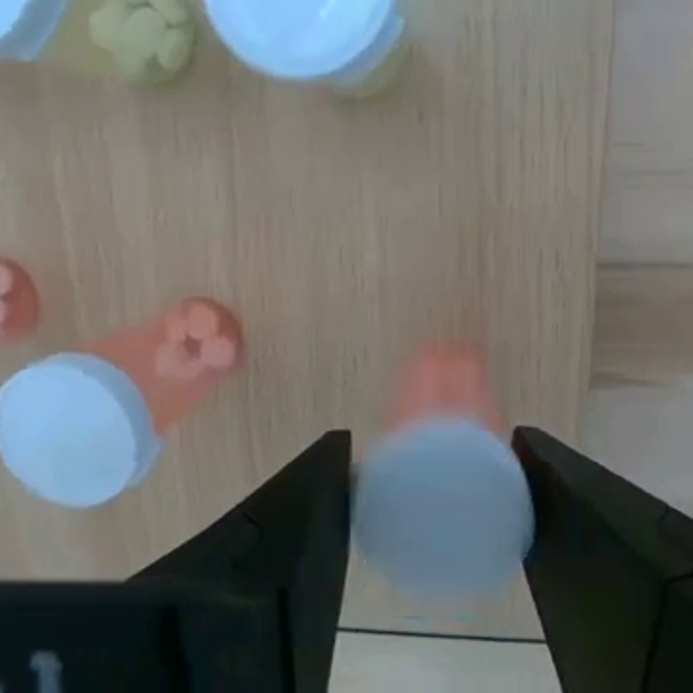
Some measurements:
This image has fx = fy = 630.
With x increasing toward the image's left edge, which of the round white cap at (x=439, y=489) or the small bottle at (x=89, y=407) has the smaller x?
the round white cap
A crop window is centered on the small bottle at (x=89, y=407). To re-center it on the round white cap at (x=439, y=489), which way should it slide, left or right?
right
